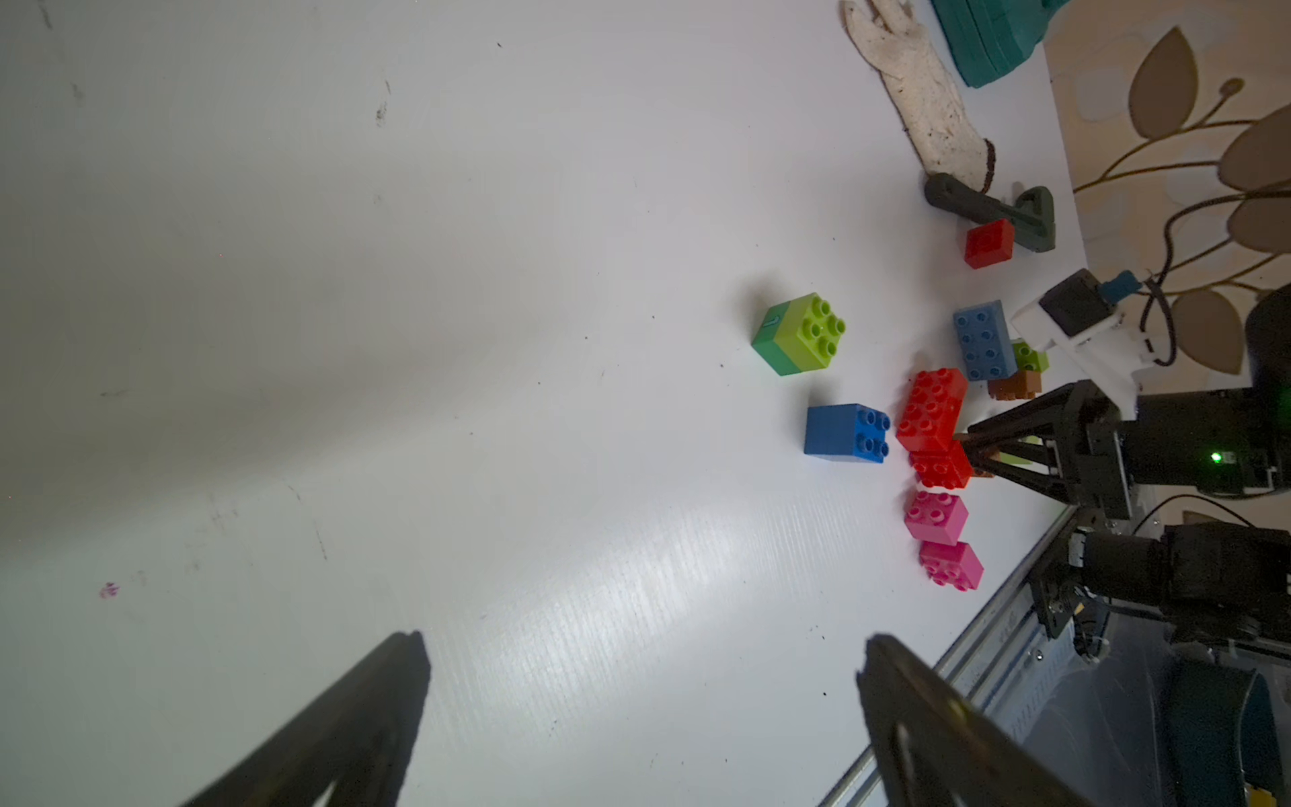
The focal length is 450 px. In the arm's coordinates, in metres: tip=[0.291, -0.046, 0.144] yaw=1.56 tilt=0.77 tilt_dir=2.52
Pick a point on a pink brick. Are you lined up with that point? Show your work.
Pink brick: pixel (934, 514)
Where the gripper would land if lowered straight down: (504, 554)
Offset right in the image: about 0.321 m
Offset up in the image: about 0.003 m
Image right, in the arm's axes = (cos(yaw), sin(yaw)) = (cos(1.56), sin(1.56)) = (0.011, 1.000)
Image up, in the arm's axes = (-sin(yaw), cos(yaw)) = (-1.000, 0.011)
Move = offset right * image right + offset up * image up = 0.321 * (0.011, 1.000) + 0.003 * (-1.000, 0.011) = (0.001, 0.321) m
Goal = tip + move = (0.291, -0.046) + (0.001, 0.321) = (0.292, 0.275) m
Length of the move = sqrt(0.001^2 + 0.321^2) = 0.321 m
Lined up (within 0.02 m)? 0.321 >= 0.02, so no
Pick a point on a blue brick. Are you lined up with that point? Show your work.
Blue brick: pixel (849, 427)
Where the gripper would land if lowered straight down: (504, 554)
Offset right in the image: about 0.204 m
Offset up in the image: about 0.061 m
Image right, in the arm's axes = (cos(yaw), sin(yaw)) = (cos(1.56), sin(1.56)) = (0.011, 1.000)
Image up, in the arm's axes = (-sin(yaw), cos(yaw)) = (-1.000, 0.011)
Move = offset right * image right + offset up * image up = 0.204 * (0.011, 1.000) + 0.061 * (-1.000, 0.011) = (-0.059, 0.205) m
Goal = tip + move = (0.291, -0.046) + (-0.059, 0.205) = (0.232, 0.159) m
Length of the move = sqrt((-0.059)^2 + 0.205^2) = 0.213 m
Lined up (within 0.02 m)? 0.213 >= 0.02, so no
